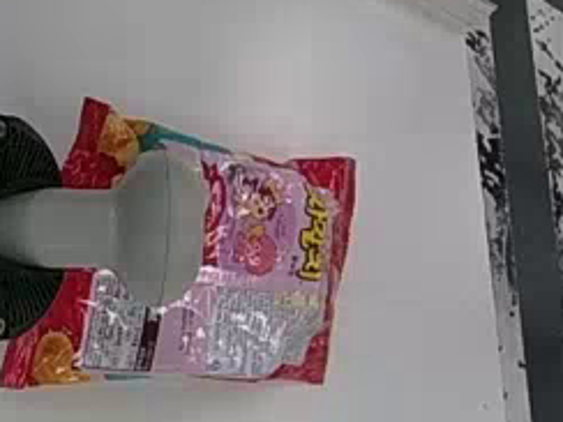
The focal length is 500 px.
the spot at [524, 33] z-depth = 2.495 metres.
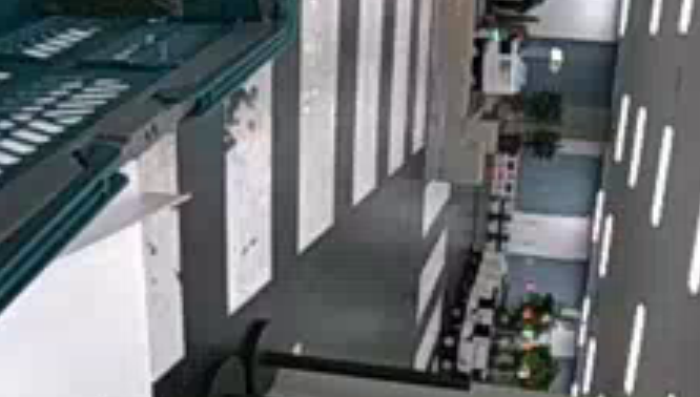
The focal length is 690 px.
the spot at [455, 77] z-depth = 7.009 metres.
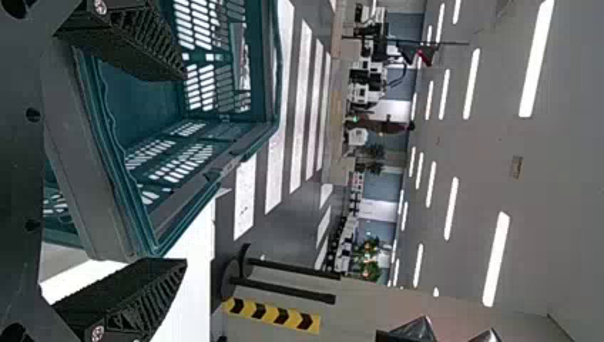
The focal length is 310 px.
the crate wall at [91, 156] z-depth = 0.173 metres.
